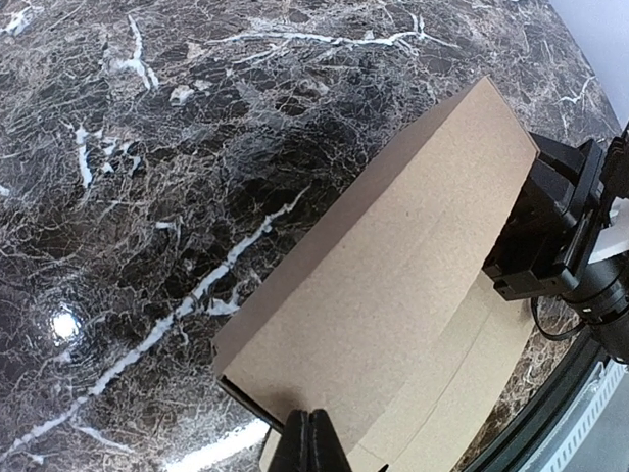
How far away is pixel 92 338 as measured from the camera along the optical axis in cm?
15.6

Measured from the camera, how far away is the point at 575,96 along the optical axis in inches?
13.99

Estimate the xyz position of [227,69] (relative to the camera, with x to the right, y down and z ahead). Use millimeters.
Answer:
(-56, -108, 205)

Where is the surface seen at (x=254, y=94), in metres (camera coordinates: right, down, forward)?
(-0.038, -0.090, 0.208)

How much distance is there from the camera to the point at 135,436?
15.4 cm

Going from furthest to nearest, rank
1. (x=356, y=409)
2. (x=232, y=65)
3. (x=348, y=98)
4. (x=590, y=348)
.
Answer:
1. (x=590, y=348)
2. (x=348, y=98)
3. (x=232, y=65)
4. (x=356, y=409)

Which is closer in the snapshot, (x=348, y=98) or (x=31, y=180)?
(x=31, y=180)

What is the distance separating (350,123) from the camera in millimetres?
227

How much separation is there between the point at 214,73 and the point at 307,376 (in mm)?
190

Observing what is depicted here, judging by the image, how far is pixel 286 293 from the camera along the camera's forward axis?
10.5 cm

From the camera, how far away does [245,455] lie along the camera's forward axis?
0.17 meters

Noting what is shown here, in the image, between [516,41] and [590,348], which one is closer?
[590,348]

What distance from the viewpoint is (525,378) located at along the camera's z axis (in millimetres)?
245

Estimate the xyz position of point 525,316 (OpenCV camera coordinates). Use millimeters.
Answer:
(174, 65, 247)

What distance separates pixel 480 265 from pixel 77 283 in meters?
0.20

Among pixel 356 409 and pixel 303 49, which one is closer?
pixel 356 409

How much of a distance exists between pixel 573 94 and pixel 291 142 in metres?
0.41

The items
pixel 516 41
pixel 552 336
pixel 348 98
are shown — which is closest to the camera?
pixel 348 98

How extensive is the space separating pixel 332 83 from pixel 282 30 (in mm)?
56

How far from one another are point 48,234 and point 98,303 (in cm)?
5.0

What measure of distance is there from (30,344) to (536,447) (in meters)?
0.40

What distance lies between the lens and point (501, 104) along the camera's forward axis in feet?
0.48

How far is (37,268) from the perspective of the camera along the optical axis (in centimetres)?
15.1
